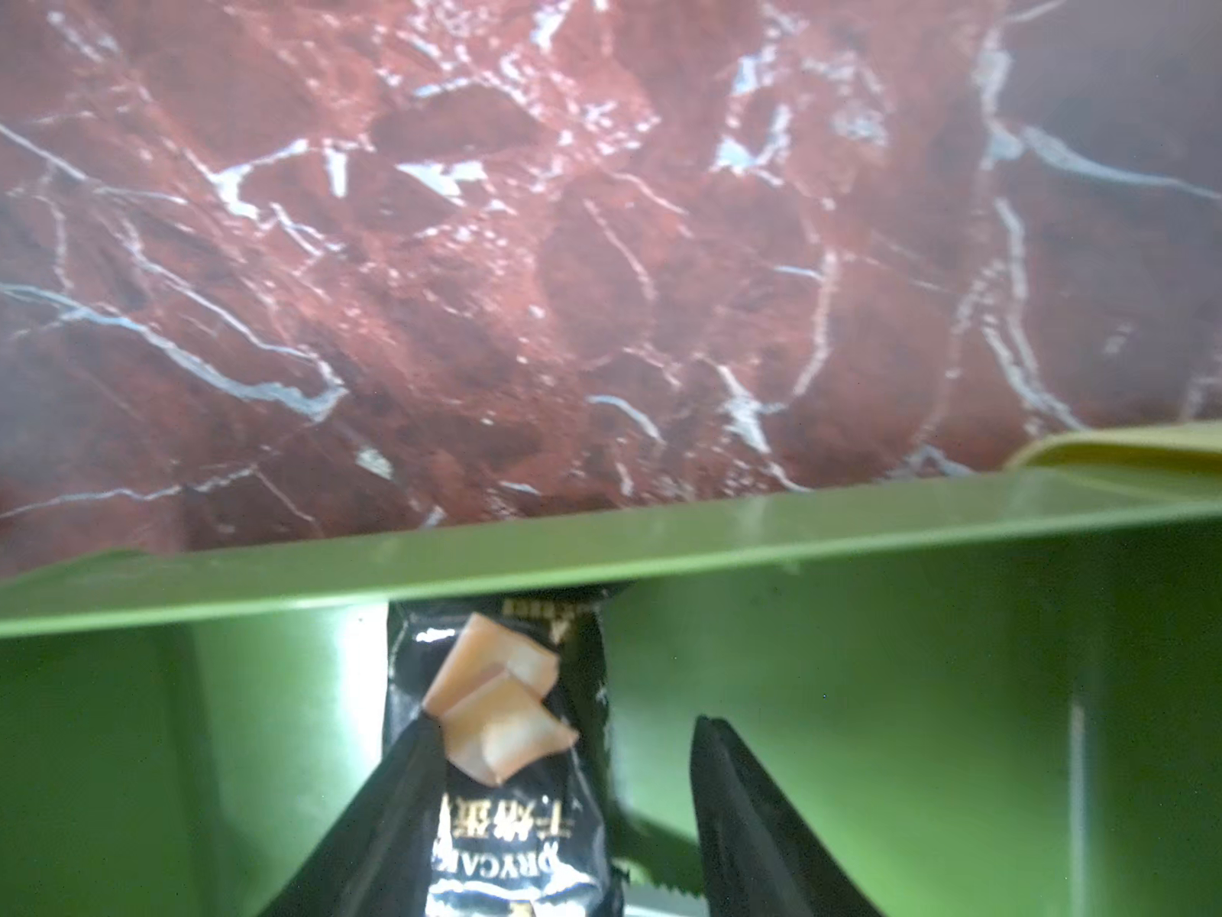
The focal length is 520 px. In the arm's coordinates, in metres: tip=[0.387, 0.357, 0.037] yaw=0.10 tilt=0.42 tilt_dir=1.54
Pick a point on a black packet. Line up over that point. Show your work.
Black packet: at (519, 857)
Where the gripper would land: (569, 745)
Gap right in the picture ≈ -0.010 m
Gap up in the picture ≈ -0.018 m
Picture right, in the arm's axes = (cos(yaw), sin(yaw)) = (cos(0.10), sin(0.10)) = (0.995, 0.100)
Picture up, in the arm's axes = (-sin(yaw), cos(yaw)) = (-0.100, 0.995)
Move = gap right × picture right + gap up × picture up = -0.010 × (0.995, 0.100) + (-0.018) × (-0.100, 0.995) = (-0.008, -0.019) m
Target = tip + move = (0.387, 0.357) + (-0.008, -0.019) = (0.379, 0.338) m
Length of the move = √((-0.008)² + (-0.019)²) = 0.021 m
Lined up to begin with (within 0.02 m)? 0.021 ≥ 0.02, so no
